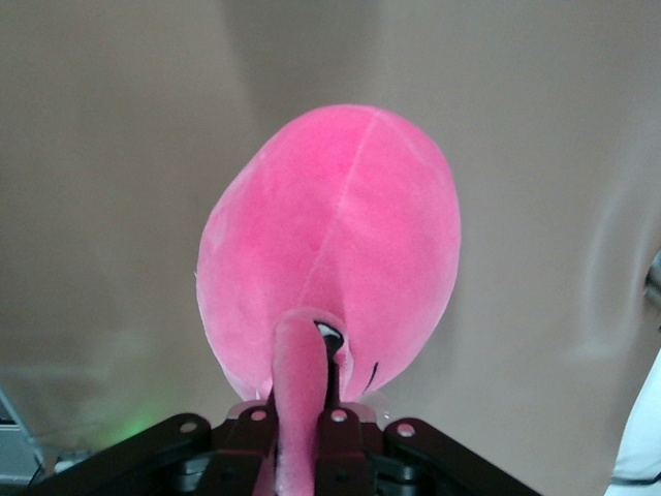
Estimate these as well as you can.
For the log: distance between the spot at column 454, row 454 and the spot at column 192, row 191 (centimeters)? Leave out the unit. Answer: 53.1
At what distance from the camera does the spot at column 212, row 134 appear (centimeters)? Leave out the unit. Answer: 51.9
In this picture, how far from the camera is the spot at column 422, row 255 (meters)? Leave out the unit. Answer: 0.190
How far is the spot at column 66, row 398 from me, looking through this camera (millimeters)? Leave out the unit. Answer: 799
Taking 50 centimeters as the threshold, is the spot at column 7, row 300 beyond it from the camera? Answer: yes
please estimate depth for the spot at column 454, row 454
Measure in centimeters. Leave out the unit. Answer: 10.2
